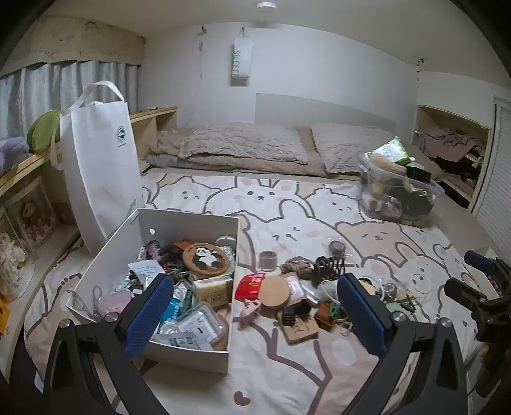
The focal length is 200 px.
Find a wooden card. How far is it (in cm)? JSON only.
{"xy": [299, 329], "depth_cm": 31.2}
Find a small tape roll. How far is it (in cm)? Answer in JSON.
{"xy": [267, 259], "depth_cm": 45.0}
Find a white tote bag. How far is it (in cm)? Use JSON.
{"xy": [99, 166], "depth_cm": 34.0}
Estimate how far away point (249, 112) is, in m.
1.204
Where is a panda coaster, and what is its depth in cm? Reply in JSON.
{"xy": [206, 258], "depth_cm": 38.9}
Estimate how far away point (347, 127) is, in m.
1.088
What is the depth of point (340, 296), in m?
0.103
